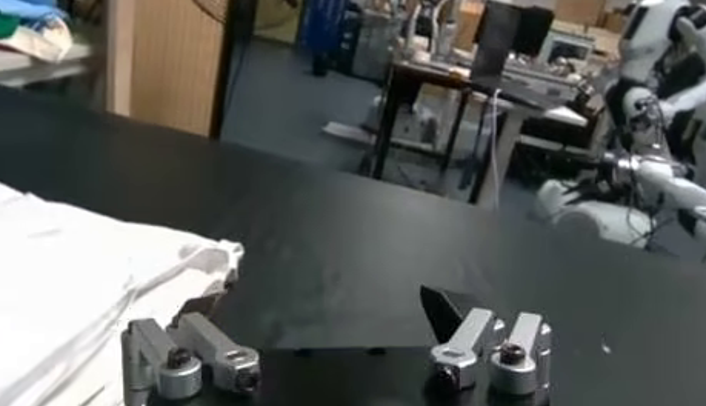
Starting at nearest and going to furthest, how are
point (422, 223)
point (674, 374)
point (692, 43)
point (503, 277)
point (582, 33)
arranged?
1. point (674, 374)
2. point (503, 277)
3. point (422, 223)
4. point (692, 43)
5. point (582, 33)

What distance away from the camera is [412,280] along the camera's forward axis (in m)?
0.47

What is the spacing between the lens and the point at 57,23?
103.0cm

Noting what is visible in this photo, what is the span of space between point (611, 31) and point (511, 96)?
5582mm

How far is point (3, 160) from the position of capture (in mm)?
494

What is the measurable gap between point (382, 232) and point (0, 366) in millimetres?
368

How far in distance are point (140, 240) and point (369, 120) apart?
3.89 metres

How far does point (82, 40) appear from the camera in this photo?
3.600ft

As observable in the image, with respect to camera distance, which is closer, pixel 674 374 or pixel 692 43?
pixel 674 374

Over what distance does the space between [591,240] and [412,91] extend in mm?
3486

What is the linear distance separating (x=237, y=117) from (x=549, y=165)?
2285mm

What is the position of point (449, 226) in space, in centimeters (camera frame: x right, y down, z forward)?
(11.0, 2.7, 60.2)

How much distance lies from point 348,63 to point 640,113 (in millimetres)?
4365

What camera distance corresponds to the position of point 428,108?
13.161 feet

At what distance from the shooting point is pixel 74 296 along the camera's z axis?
12.23 inches

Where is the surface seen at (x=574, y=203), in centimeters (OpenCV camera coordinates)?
(111.1, 0.1, 267.8)

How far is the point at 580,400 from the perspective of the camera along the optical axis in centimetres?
38.1

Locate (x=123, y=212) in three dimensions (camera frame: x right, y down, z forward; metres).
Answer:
(-0.217, 0.010, 0.461)

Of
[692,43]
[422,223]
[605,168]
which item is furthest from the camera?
[692,43]

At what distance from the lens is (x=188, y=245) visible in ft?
1.29

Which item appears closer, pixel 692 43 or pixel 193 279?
pixel 193 279

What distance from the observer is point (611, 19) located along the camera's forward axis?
6.22m

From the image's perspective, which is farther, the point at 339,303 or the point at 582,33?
the point at 582,33
